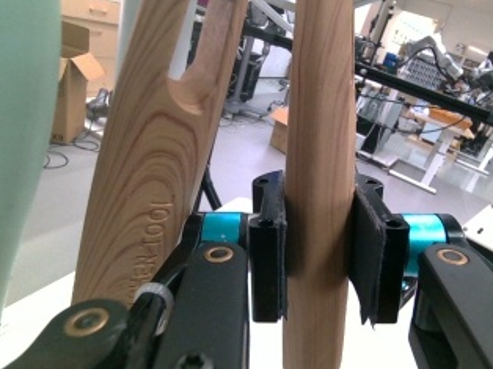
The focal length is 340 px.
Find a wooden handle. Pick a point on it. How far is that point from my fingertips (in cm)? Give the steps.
Where the fingertips would meet: pixel (312, 204), depth ≈ 11.2 cm
Wooden handle: pixel (330, 168), depth ≈ 8.5 cm
Forward = object depth − fingertip depth = 8.5 − 11.2 = -2.7 cm
Right of the fingertips ≈ 0.2 cm
Down from the fingertips ≈ -1.0 cm
Distance = √(forward² + right² + down²) = √((-2.7)² + 0.2² + (-1.0)²) = 2.9 cm
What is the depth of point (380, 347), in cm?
55.5
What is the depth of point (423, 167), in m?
4.141
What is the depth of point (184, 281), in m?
0.061
